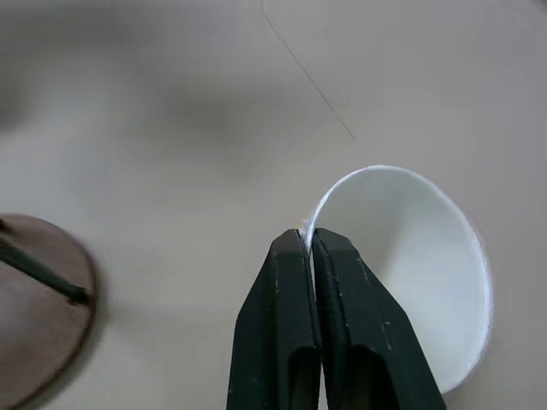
Prompt: Measure the straight-line distance from the spot at pixel (360, 185) to the spot at pixel (341, 188). (in millimeters) A rough figure will do. Return JSON.
Response: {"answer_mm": 8}

Prompt: Measure the straight-line distance from the spot at pixel (121, 275) to the spot at pixel (411, 214). (in millimeters) A rough figure will do. Return JSON.
Response: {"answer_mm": 164}

Prompt: Measure the straight-line distance from the spot at pixel (297, 102) to the spot at pixel (73, 284). (in millimeters) A rough figure will do. Return JSON.
Response: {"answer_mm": 215}

Prompt: The spot at pixel (121, 275) closer than the spot at pixel (360, 185)? Return JSON.
Response: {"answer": false}

